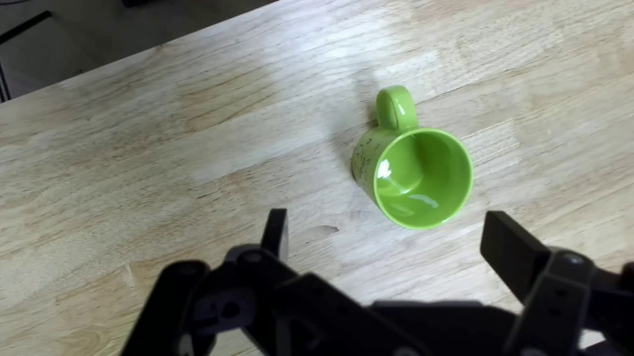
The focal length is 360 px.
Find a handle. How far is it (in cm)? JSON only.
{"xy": [395, 103], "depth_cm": 30.1}
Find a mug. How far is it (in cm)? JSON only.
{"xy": [412, 169], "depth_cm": 38.6}
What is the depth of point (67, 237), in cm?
37.6
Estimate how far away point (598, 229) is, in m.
0.433
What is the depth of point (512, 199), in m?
0.414
